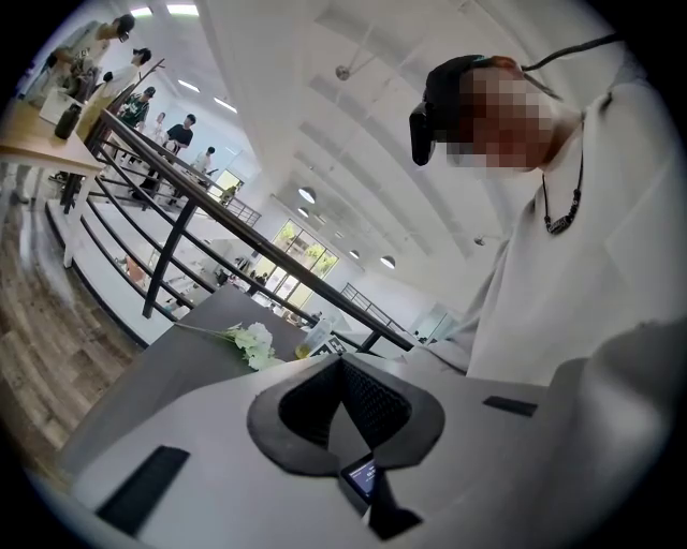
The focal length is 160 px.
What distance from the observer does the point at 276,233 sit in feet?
22.17

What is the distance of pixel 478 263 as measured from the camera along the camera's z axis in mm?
3784

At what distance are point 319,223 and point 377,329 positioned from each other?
6.68 m

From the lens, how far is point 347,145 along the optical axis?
3.31m

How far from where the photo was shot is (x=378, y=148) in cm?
288.4

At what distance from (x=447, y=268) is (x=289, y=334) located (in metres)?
5.28

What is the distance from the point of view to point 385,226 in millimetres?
5626

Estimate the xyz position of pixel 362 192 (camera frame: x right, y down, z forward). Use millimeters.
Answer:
(682, -2504, 4697)

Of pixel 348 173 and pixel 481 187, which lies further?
pixel 348 173

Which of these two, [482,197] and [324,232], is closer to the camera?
[482,197]

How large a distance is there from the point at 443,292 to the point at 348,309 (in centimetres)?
440.8

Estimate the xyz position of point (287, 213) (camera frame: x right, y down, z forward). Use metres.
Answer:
(-2.331, -2.619, 6.736)

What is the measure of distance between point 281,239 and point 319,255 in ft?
6.08

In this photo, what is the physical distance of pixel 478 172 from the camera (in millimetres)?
1799

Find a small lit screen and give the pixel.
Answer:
(363,478)

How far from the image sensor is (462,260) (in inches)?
165.04

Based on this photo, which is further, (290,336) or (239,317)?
(290,336)

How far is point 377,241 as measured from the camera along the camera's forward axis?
6.96 meters
